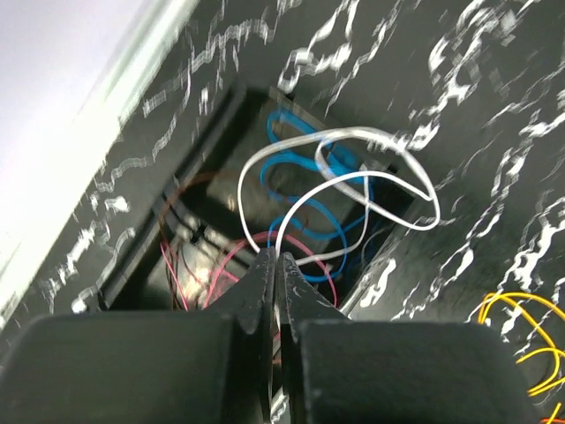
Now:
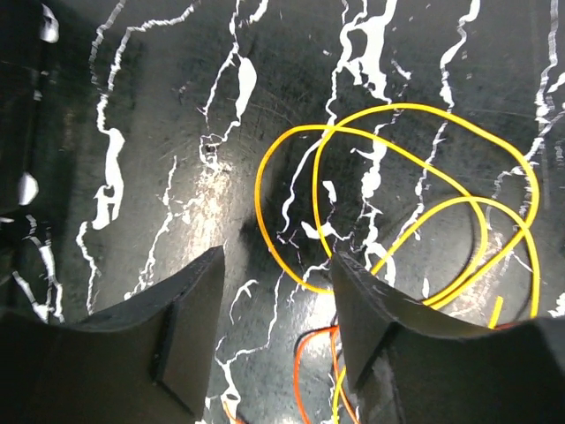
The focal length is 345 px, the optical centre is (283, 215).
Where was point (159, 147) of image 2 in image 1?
[412, 276]
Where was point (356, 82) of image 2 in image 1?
[516, 278]
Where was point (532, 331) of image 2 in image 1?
on the gripper
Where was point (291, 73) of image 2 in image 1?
[488, 264]
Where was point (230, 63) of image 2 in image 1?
[462, 250]
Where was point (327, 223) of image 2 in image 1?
hidden
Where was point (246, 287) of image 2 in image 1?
hidden
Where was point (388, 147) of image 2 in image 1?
[521, 312]
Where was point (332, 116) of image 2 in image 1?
[500, 289]
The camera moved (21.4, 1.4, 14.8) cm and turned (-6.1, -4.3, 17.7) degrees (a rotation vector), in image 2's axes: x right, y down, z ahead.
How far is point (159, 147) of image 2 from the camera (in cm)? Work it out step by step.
Same point in image 1: (412, 276)
Lens distortion: small
Without the rotation = (412, 276) rotated by (6.1, 4.3, -17.7) degrees = (448, 194)
Disparity in x = 448 - 159 = 289 px
Pixels from centre = 448 - 283 = 165 px
Depth = (focal length * move right - pixels from centre * move ahead) / disparity = (345 * 21.4 - 165 * 14.8) / 289 = (7383 - 2442) / 289 = 4941 / 289 = 17.1 cm
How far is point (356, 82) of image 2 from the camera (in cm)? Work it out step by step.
Same point in image 1: (516, 278)
Lens distortion: small
Without the rotation = (516, 278) rotated by (6.1, 4.3, -17.7) degrees = (558, 162)
Disparity in x = 558 - 356 = 202 px
Pixels from centre = 558 - 283 = 275 px
Depth = (focal length * move right - pixels from centre * move ahead) / disparity = (345 * 21.4 - 275 * 14.8) / 202 = (7383 - 4070) / 202 = 3313 / 202 = 16.4 cm
